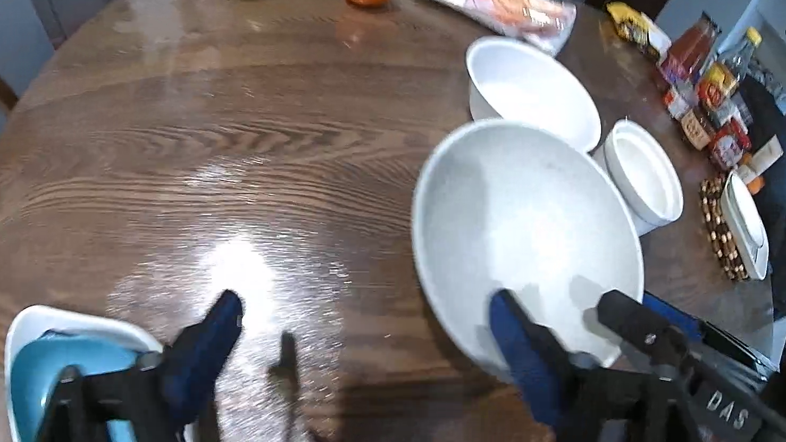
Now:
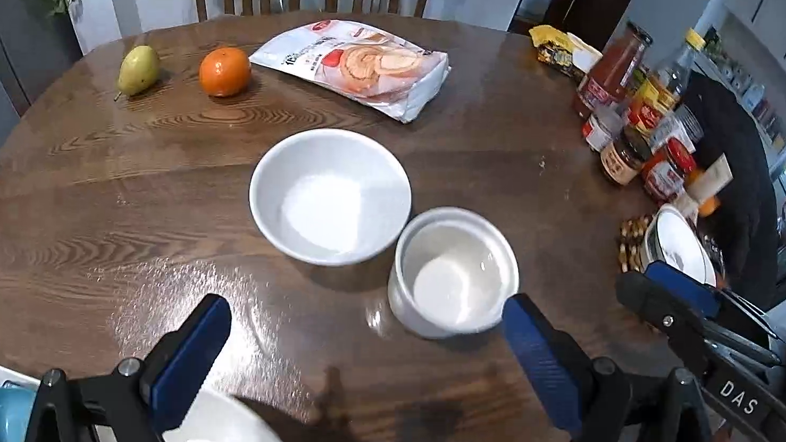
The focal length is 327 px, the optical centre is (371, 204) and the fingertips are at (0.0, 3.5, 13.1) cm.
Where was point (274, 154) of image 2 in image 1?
[476, 54]
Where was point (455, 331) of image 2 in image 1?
[661, 220]
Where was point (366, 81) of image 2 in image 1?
[519, 14]
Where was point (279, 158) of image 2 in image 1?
[476, 56]
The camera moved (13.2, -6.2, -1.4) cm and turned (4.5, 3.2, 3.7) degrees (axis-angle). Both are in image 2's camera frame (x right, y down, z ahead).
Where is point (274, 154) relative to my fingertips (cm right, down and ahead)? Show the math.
Same point in image 1: (476, 54)
Lens distortion: too large to triangulate
Depth ~ 23.8 cm
Right of the camera ~ -7.3 cm
Down from the camera ~ -3.8 cm
From the fingertips = (right, down, depth) - fingertips = (-7.3, -3.8, 23.8) - (0.0, 3.5, 13.1) = (-7.3, -7.3, 10.7) cm
Would closing now pinch that exact spot? no
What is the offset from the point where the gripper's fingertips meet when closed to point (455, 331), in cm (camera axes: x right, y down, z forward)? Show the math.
Same point in image 1: (661, 220)
Lens distortion: too large to triangulate
Depth ~ 17.5 cm
Right of the camera ~ 4.9 cm
Down from the camera ~ 7.3 cm
From the fingertips = (right, down, depth) - fingertips = (4.9, 7.3, 17.5) - (0.0, 3.5, 13.1) = (4.9, 3.8, 4.4) cm
Would closing now pinch that exact spot? no
